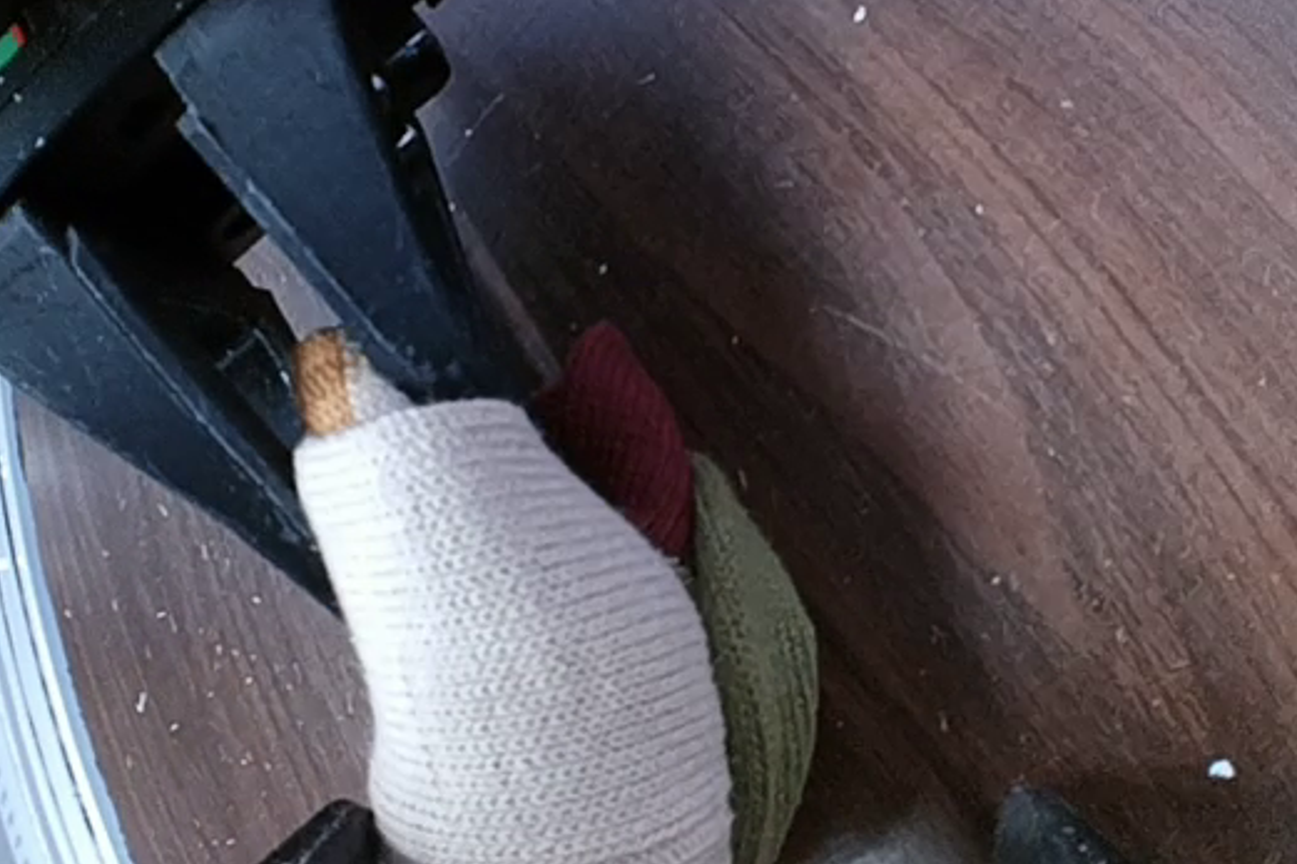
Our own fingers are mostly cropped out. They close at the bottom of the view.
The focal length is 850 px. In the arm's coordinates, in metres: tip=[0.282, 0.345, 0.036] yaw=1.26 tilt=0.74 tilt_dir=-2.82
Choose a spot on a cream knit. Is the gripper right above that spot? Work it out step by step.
Cream knit: at (551, 780)
Spot straight below the gripper: (689, 853)
Error right in the picture ≈ -0.002 m
Error up in the picture ≈ 0.015 m
Picture right, in the arm's axes = (cos(yaw), sin(yaw)) = (cos(1.26), sin(1.26)) = (0.306, 0.952)
Picture up, in the arm's axes = (-sin(yaw), cos(yaw)) = (-0.952, 0.306)
Move = error right · picture right + error up · picture up = -0.002 · (0.306, 0.952) + 0.015 · (-0.952, 0.306) = (-0.015, 0.003) m
New position = tip + move = (0.282, 0.345) + (-0.015, 0.003) = (0.267, 0.348) m
Distance to move = √((-0.015)² + 0.003²) = 0.015 m
Lined up (within 0.02 m)? 0.015 < 0.02, so yes
